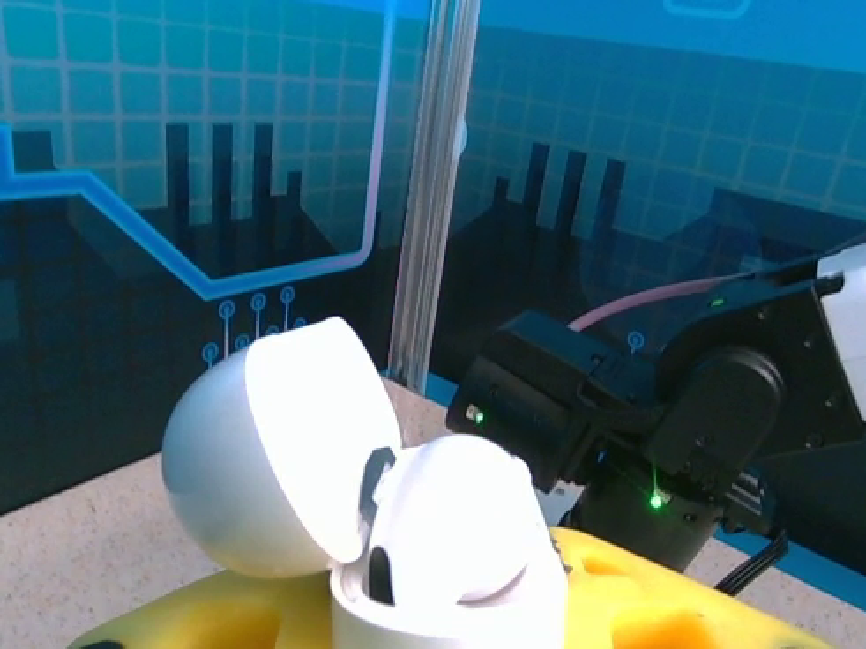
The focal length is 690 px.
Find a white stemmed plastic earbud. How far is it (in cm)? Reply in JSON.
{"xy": [459, 528], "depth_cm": 6.0}
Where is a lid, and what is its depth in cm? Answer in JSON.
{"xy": [274, 434], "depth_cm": 5.3}
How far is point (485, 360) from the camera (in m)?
0.313
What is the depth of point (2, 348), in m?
0.494
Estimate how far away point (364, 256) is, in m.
0.773
